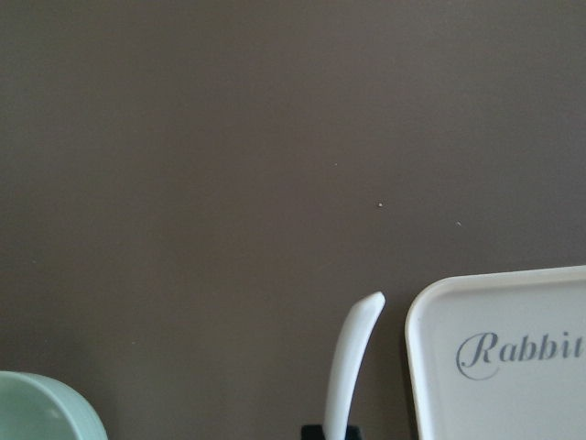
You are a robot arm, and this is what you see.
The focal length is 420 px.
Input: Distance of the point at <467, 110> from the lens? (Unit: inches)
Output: 11.4
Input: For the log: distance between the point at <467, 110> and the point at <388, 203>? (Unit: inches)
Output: 3.3
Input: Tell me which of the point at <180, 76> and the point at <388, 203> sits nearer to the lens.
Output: point at <388, 203>
